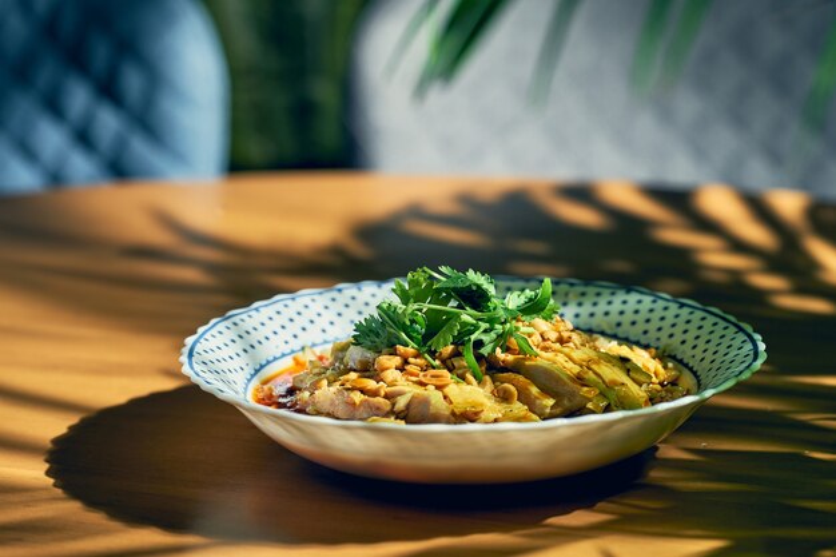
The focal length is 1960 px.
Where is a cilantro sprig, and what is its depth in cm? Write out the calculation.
Location: (454, 314)
Endpoints: (355, 325), (556, 309)
Apparent size = √((556 - 355)² + (325 - 309)²) = 202 px
Real size ≈ 7.5 cm
Distance = focal length · real size / apparent size = 1960 · 7.5 / 202 = 72.8 cm
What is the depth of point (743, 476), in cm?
73.6
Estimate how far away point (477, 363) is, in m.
0.724
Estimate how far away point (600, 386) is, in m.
0.715
